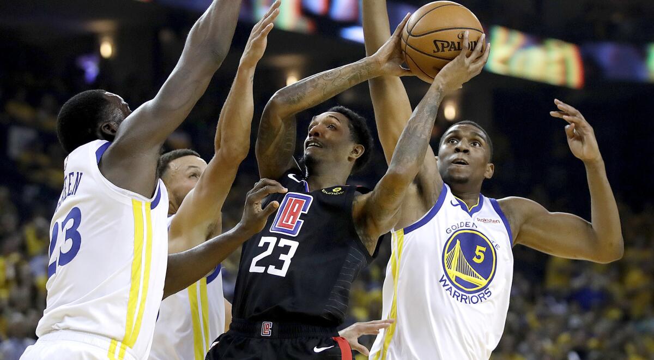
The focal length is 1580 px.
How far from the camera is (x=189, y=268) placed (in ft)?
23.6

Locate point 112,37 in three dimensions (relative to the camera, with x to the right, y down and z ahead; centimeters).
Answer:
(-434, -288, 3206)

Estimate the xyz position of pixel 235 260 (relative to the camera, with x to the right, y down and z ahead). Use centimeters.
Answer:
(-133, 117, 2303)

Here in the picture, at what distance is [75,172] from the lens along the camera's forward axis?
6.32m

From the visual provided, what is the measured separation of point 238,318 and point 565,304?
72.8ft

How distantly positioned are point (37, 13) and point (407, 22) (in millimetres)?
23020

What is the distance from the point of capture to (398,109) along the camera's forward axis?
344 inches

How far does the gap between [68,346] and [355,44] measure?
26895 mm

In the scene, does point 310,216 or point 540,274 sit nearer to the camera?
point 310,216

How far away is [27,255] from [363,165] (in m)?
12.2

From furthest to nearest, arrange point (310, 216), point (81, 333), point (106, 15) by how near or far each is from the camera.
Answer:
point (106, 15)
point (310, 216)
point (81, 333)

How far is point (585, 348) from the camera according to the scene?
24937 mm

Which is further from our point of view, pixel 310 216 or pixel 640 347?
pixel 640 347

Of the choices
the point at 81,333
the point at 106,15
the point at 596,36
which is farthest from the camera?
the point at 596,36

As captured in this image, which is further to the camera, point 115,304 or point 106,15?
point 106,15

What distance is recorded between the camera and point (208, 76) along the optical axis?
679cm

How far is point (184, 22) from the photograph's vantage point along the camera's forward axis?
101 feet

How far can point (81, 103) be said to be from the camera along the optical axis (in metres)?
6.64

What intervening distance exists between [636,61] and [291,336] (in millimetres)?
29315

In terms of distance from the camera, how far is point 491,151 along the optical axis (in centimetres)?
983

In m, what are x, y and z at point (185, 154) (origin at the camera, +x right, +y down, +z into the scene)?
(-0.87, -0.16, 9.73)

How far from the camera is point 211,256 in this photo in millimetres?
7199

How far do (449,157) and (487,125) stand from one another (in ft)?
94.9
